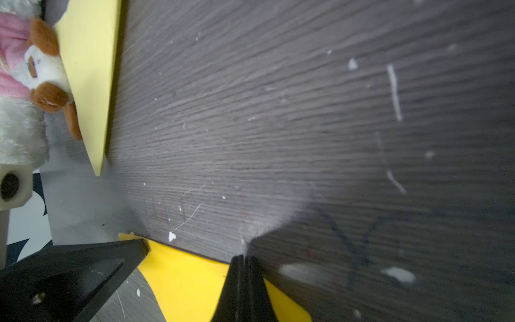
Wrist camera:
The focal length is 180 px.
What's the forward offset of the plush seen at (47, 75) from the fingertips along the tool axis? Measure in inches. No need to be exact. 5 inches
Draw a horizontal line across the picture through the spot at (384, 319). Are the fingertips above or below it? above
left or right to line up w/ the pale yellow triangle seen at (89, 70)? left
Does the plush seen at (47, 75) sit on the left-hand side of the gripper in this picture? yep
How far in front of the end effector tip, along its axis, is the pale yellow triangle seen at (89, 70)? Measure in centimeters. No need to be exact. 12 centimeters
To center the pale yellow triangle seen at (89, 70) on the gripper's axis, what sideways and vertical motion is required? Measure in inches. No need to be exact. left: 6 inches and up: 3 inches
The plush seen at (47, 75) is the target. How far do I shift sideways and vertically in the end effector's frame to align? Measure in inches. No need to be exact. left: 8 inches and up: 3 inches
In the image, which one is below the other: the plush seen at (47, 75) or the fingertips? the fingertips
